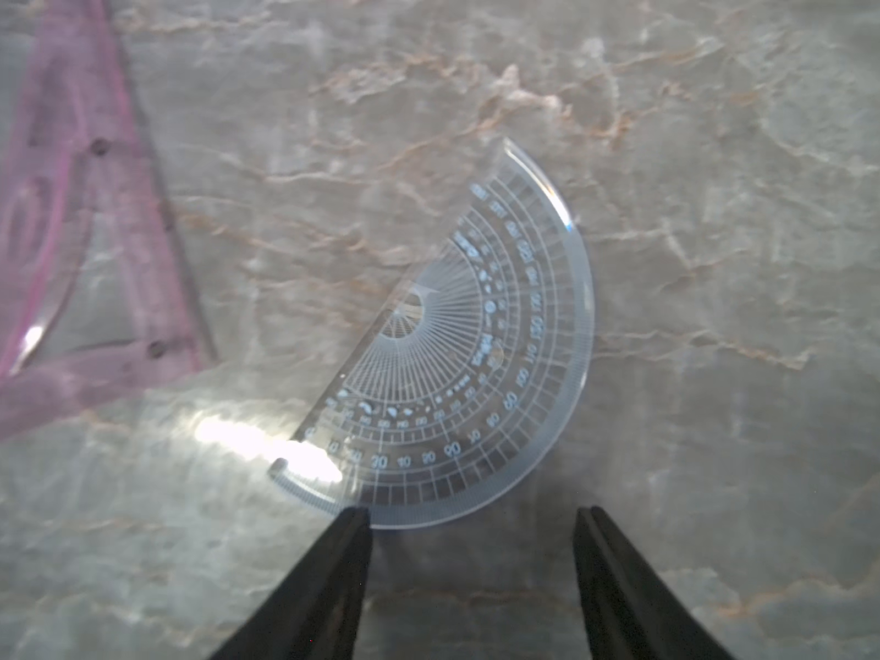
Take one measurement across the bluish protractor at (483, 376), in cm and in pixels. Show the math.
True size ≈ 5.8 cm
Edge pixels: (384, 306), (561, 432)
Apparent size = √((561 - 384)² + (432 - 306)²) = 217 px
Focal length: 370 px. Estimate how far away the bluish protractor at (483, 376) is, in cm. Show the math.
Depth = focal length · true size / apparent size = 370 · 5.8 / 217 = 9.9 cm
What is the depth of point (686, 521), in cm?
10.3
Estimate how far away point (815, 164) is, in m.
0.108
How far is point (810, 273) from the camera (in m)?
0.107
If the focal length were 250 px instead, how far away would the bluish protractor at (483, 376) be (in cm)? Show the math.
Depth = focal length · true size / apparent size = 250 · 5.8 / 217 = 6.7 cm
